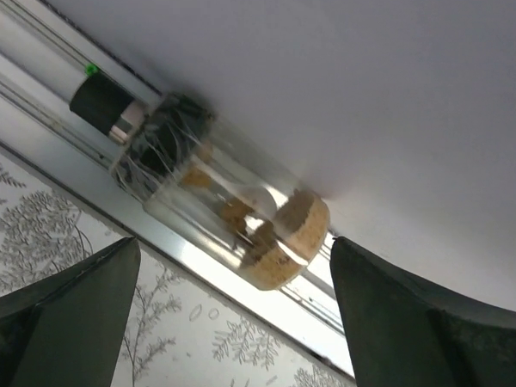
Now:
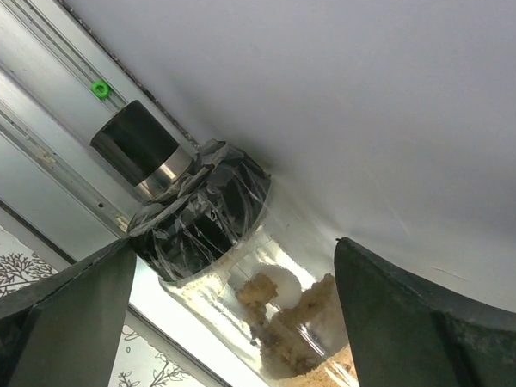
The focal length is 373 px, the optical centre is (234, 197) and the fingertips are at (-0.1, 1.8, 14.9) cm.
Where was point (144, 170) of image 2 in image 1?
[110, 123]
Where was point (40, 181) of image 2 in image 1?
[51, 141]
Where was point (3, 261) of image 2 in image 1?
[32, 198]
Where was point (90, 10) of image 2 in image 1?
[73, 10]
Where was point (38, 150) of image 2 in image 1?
[47, 119]
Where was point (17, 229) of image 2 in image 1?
[38, 174]
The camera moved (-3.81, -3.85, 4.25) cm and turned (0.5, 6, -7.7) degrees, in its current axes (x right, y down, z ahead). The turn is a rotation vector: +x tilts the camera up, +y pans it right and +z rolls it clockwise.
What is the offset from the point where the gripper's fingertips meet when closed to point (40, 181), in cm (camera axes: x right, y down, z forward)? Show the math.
Match in image 1: (51, 141)
Lens distortion: small
With the camera's turn undone = (51, 141) rotated by (-0.5, -6, 7.7) degrees = (10, 113)
Disparity in y = 113 - 181 = -68 px
Pixels from centre = 113 - 197 = -84 px
Depth = (focal length * move down - pixels from centre * move ahead) / disparity = (373 * (-3.85) - (-84) * 4.25) / (-68) = (-1436.05 - (-357)) / (-68) = -1079.05 / (-68) = 15.9 cm
Right of the camera = (x - centre x) * depth / focal length = (40 - 234) * 15.9 / 373 = -8.3 cm
Down from the camera = (y - centre y) * depth / focal length = (181 - 197) * 15.9 / 373 = -0.7 cm
From the fingertips = (right, down, depth) - fingertips = (-8.3, -0.7, 15.9) - (-0.1, 1.8, 14.9) = (-8.2, -2.5, 1.0) cm
Between the fingers? no
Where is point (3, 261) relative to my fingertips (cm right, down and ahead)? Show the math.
Match in image 1: (32, 198)
Lens distortion: small
With the camera's turn undone = (32, 198) rotated by (-0.5, -6, 7.7) degrees = (-20, 170)
Disparity in y = 170 - 261 = -91 px
Pixels from centre = 170 - 197 = -27 px
Depth = (focal length * move down - pixels from centre * move ahead) / disparity = (373 * (-3.85) - (-27) * 4.25) / (-91) = (-1436.05 - (-114.75)) / (-91) = -1321.3 / (-91) = 14.5 cm
Right of the camera = (x - centre x) * depth / focal length = (3 - 234) * 14.5 / 373 = -9.0 cm
Down from the camera = (y - centre y) * depth / focal length = (261 - 197) * 14.5 / 373 = 2.5 cm
From the fingertips = (right, down, depth) - fingertips = (-9.0, 2.5, 14.5) - (-0.1, 1.8, 14.9) = (-8.9, 0.7, -0.4) cm
Between the fingers? no
